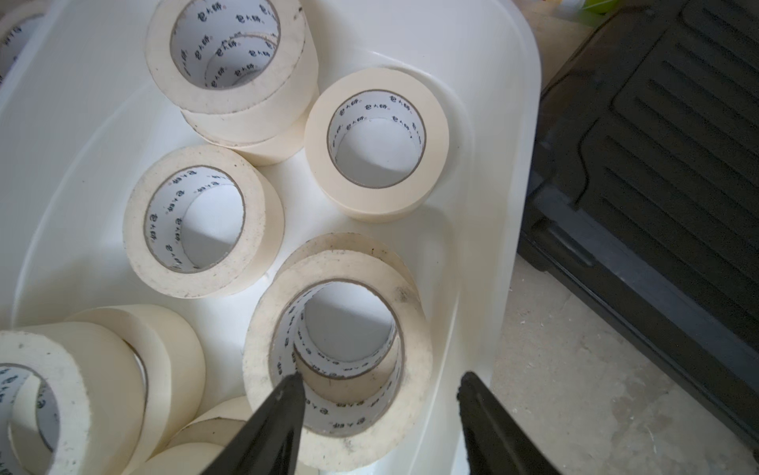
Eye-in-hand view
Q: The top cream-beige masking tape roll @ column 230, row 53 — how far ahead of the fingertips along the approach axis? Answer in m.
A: Around 0.219 m.
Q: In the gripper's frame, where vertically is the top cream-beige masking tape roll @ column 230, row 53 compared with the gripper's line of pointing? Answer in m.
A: Up 0.118 m.
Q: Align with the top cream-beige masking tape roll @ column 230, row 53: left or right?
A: Left.
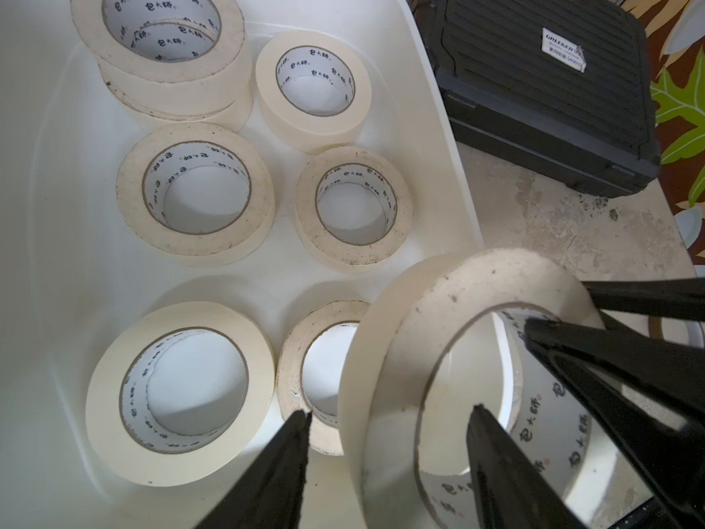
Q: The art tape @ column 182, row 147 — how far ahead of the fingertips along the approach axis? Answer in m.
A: Around 0.208 m.
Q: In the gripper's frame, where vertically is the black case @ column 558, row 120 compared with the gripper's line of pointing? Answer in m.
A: Up 0.068 m.
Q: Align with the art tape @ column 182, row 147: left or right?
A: Left.
